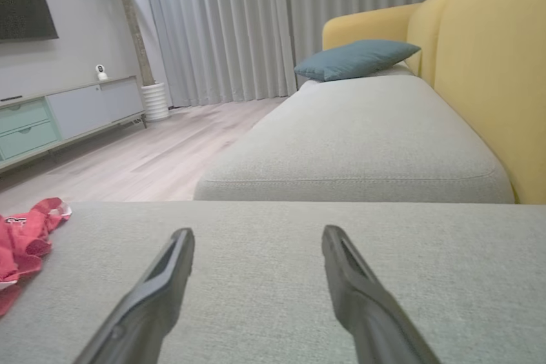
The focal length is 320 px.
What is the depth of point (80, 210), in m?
0.492
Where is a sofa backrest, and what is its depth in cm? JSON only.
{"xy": [544, 67], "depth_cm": 42.6}
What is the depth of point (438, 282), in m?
0.218
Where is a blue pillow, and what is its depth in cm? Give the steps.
Pixel: (346, 62)
Edges: (302, 75), (409, 44)
Size in pixels = √((409 - 302)² + (75 - 44)²) = 111 px
Actual size ≈ 52.1 cm
Depth = focal length × actual size / size in pixels = 320 × 52.1 / 111 = 150.2 cm
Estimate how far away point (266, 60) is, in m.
3.564
